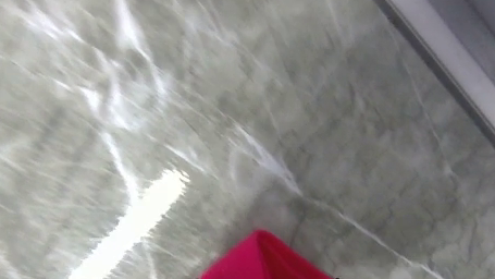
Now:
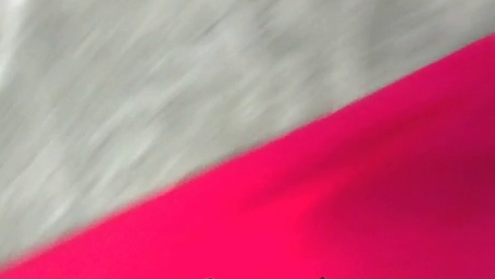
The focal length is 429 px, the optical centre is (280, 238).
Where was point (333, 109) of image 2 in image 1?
out of view
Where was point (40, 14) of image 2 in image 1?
out of view
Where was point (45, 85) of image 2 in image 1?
out of view
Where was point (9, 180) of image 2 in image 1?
out of view
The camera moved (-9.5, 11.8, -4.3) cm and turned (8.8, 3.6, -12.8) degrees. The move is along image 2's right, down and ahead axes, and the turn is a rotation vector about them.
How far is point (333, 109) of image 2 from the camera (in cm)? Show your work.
Same point in image 1: out of view, so can't triangulate
Depth by eye ≈ 20.9 cm
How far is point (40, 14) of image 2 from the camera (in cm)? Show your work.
Same point in image 1: out of view, so can't triangulate
Depth by eye ≈ 20.6 cm
